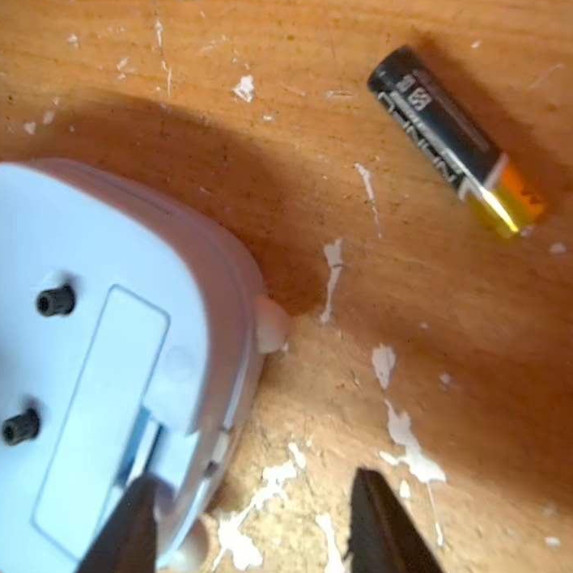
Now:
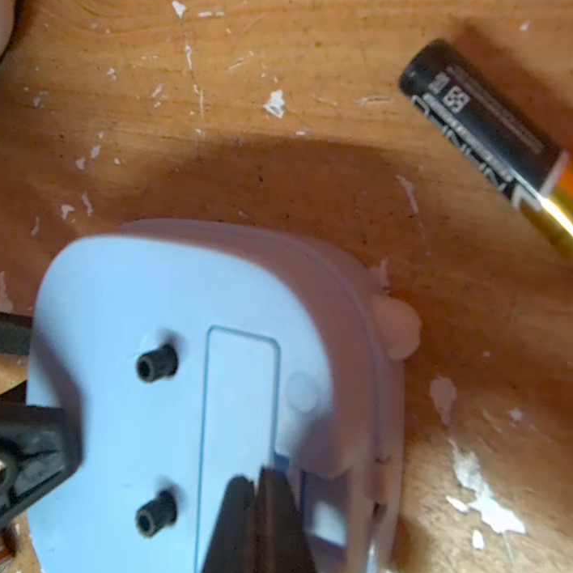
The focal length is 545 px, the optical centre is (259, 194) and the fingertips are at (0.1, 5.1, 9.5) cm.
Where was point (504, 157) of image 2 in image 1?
[456, 153]
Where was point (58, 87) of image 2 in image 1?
[10, 47]
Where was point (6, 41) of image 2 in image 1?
out of view
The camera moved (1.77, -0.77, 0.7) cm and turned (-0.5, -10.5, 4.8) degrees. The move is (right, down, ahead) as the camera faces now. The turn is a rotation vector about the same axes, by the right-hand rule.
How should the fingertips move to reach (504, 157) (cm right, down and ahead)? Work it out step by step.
Match in image 1: (456, 153)
Lens distortion: small
With the camera's turn undone = (456, 153) rotated by (0.5, 10.5, -4.8) degrees = (574, 122)
Disparity in x = 574 - 504 = 70 px
Pixels from centre = 574 - 259 = 315 px
Depth = (focal length * move right - pixels from centre * move ahead) / disparity = (545 * 1.77 - 315 * 0.7) / 70 = (964.65 - 220.5) / 70 = 744.15 / 70 = 10.6 cm
Right of the camera = (x - centre x) * depth / focal length = (504 - 259) * 10.6 / 545 = 4.8 cm
Down from the camera = (y - centre y) * depth / focal length = (157 - 194) * 10.6 / 545 = -0.7 cm
From the fingertips = (right, down, depth) - fingertips = (4.8, -0.7, 10.6) - (0.1, 5.1, 9.5) = (4.7, -5.8, 1.1) cm
Between the fingers? no
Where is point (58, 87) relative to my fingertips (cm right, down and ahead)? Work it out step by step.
Match in image 1: (10, 47)
Lens distortion: small
With the camera's turn undone = (10, 47) rotated by (0.5, 10.5, -4.8) degrees = (111, 68)
Disparity in x = 111 - 58 = 53 px
Pixels from centre = 111 - 259 = -148 px
Depth = (focal length * move right - pixels from centre * move ahead) / disparity = (545 * 1.77 - (-148) * 0.7) / 53 = (964.65 - (-103.6)) / 53 = 1068.25 / 53 = 20.2 cm
Right of the camera ~ -7.4 cm
Down from the camera ~ -3.7 cm
From the fingertips = (right, down, depth) - fingertips = (-7.4, -3.7, 20.2) - (0.1, 5.1, 9.5) = (-7.5, -8.8, 10.7) cm
Between the fingers? no
